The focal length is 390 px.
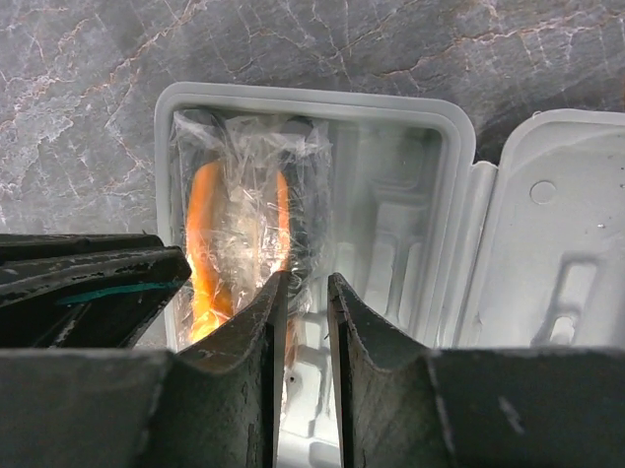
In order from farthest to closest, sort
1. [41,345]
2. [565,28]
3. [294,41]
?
[294,41]
[565,28]
[41,345]

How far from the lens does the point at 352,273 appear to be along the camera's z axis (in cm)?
17.3

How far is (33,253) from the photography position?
9.7 cm

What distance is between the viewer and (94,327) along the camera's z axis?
0.103 metres

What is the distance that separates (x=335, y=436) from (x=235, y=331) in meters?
0.133

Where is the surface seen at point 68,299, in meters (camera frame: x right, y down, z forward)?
(-0.060, 0.016, 0.094)

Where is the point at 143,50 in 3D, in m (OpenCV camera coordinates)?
(-0.076, -0.082, 0.172)

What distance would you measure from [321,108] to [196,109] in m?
0.052

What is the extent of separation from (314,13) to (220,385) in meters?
0.145

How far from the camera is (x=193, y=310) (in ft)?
0.567

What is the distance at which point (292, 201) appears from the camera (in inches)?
5.68

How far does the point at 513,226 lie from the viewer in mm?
149

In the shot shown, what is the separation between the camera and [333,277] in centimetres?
13.8

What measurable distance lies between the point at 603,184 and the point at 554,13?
61 millimetres

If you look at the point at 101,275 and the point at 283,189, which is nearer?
the point at 101,275

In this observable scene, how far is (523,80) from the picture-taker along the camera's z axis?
5.27 inches

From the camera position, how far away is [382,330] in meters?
0.091

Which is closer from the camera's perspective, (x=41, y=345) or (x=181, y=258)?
(x=41, y=345)

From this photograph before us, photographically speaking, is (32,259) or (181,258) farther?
(181,258)

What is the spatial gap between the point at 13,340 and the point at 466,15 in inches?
6.44

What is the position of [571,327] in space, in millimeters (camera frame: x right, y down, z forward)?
(104, 38, 153)

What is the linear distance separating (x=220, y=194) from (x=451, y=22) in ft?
0.343

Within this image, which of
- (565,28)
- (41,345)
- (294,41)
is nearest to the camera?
(41,345)
